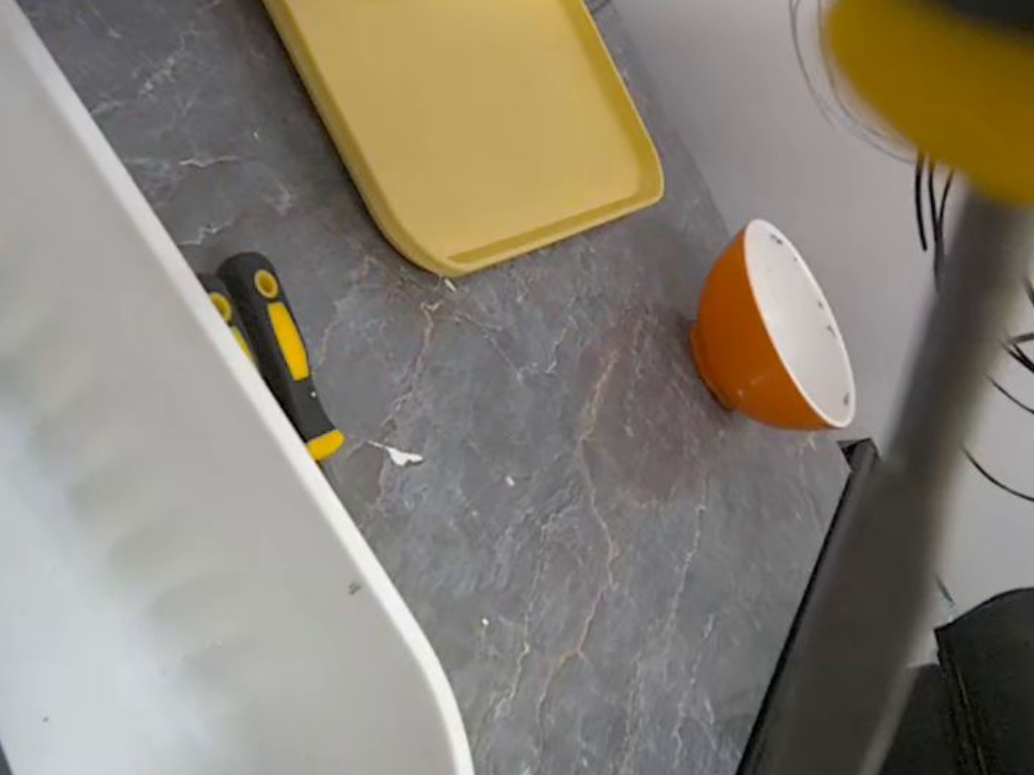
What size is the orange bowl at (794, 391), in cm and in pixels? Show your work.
True size ≈ 9.9 cm
Edge pixels: (724, 251), (803, 429)
Size in the image = √((803 − 724)² + (429 − 251)²) = 195 px
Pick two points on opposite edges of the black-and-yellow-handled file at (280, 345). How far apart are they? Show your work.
True size ≈ 6.1 cm
Edge pixels: (229, 258), (341, 447)
Size in the image = √((341 − 229)² + (447 − 258)²) = 220 px
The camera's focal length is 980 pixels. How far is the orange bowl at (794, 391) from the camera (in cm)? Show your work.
Distance from the camera = focal length × true size / size in the image = 980 × 9.9 / 195 = 49.8 cm
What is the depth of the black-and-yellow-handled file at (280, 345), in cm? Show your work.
Distance from the camera = focal length × true size / size in the image = 980 × 6.1 / 220 = 27.2 cm
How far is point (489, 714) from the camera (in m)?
0.32
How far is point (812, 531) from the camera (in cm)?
58.9
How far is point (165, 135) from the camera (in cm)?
29.9
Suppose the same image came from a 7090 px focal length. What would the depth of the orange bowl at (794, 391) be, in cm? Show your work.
Distance from the camera = focal length × true size / size in the image = 7090 × 9.9 / 195 = 360.0 cm
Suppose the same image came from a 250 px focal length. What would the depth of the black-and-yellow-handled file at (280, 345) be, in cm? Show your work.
Distance from the camera = focal length × true size / size in the image = 250 × 6.1 / 220 = 6.9 cm
